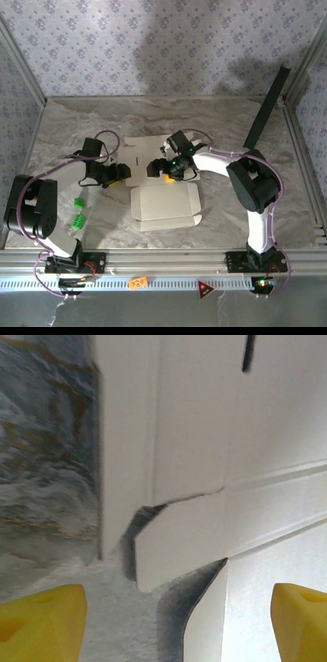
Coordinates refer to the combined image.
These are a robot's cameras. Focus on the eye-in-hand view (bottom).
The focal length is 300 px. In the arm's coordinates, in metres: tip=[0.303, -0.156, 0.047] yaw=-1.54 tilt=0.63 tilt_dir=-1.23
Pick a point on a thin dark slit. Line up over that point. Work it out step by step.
Thin dark slit: at (252, 339)
Spot straight below the gripper: (129, 558)
Offset right in the picture ≈ 0.062 m
Offset up in the picture ≈ 0.087 m
Picture right, in the arm's axes = (cos(yaw), sin(yaw)) = (cos(-1.54), sin(-1.54)) = (0.031, -1.000)
Picture up, in the arm's axes = (-sin(yaw), cos(yaw)) = (1.000, 0.031)
Move = offset right × picture right + offset up × picture up = 0.062 × (0.031, -1.000) + 0.087 × (1.000, 0.031) = (0.089, -0.059) m
Goal = tip + move = (0.303, -0.156) + (0.089, -0.059) = (0.392, -0.215) m
Length of the move = √(0.089² + (-0.059)²) = 0.107 m
Lined up before moving (within 0.02 m)? 0.107 ≥ 0.02, so no
